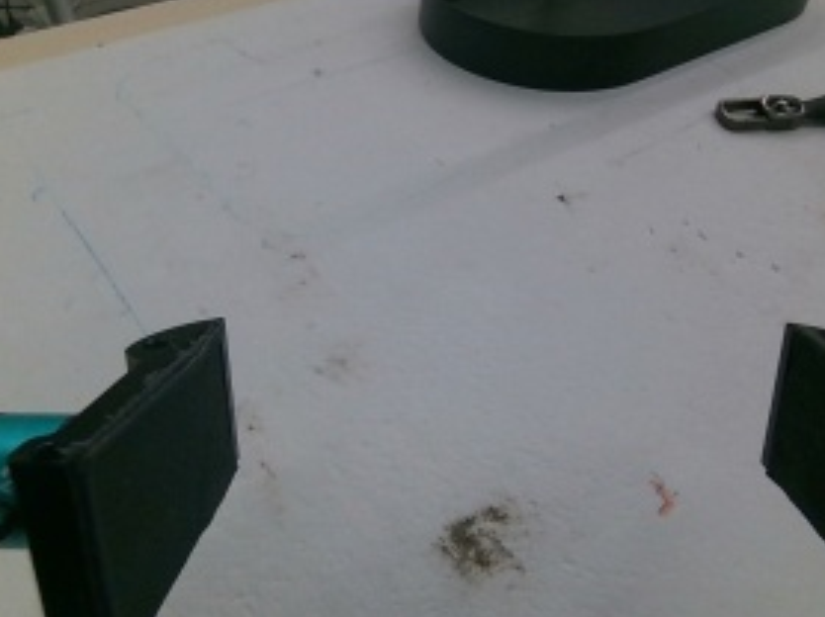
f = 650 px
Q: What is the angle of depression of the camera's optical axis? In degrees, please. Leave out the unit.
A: 46
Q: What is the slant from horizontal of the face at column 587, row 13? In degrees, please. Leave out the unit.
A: 2
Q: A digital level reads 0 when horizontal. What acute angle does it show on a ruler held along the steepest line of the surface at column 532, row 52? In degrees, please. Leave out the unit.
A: 88
